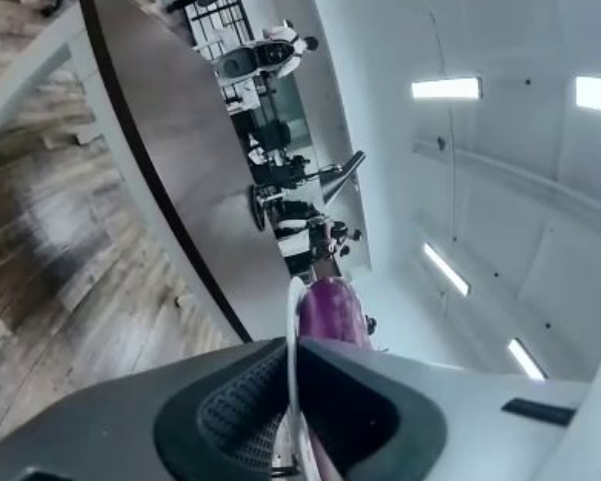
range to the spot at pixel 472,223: 10.8ft
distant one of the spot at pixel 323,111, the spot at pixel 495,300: the spot at pixel 323,111
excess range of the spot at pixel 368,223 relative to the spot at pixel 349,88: 4.5ft
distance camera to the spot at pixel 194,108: 1.7ft
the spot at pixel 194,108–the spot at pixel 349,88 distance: 13.1ft
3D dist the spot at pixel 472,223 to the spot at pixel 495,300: 4.2ft
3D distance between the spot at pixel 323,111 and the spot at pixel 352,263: 11.6ft
